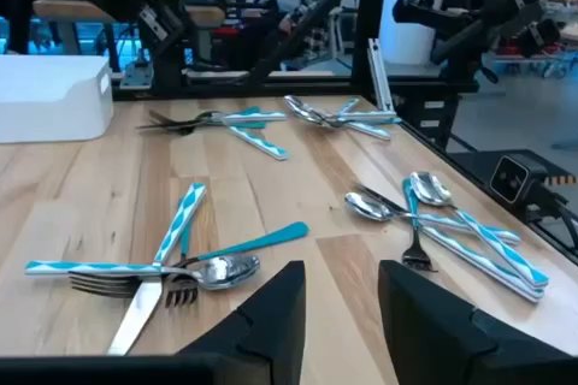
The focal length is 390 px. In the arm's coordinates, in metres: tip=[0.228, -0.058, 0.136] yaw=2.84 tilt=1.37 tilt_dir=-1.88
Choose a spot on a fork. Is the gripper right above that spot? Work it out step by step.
Fork: at (417, 253)
Where the gripper would land: below the picture
Offset right in the picture ≈ 0.100 m
Offset up in the picture ≈ 0.203 m
Picture right, in the arm's axes = (cos(yaw), sin(yaw)) = (cos(2.84), sin(2.84)) = (-0.955, 0.297)
Picture up, in the arm's axes = (-sin(yaw), cos(yaw)) = (-0.297, -0.955)
Move = offset right · picture right + offset up · picture up = 0.100 · (-0.955, 0.297) + 0.203 · (-0.297, -0.955) = (-0.156, -0.164) m
New position = tip + move = (0.228, -0.058) + (-0.156, -0.164) = (0.072, -0.222) m
Length of the move = √((-0.156)² + (-0.164)²) = 0.226 m
Lined up (within 0.02 m)? 0.226 ≥ 0.02, so no
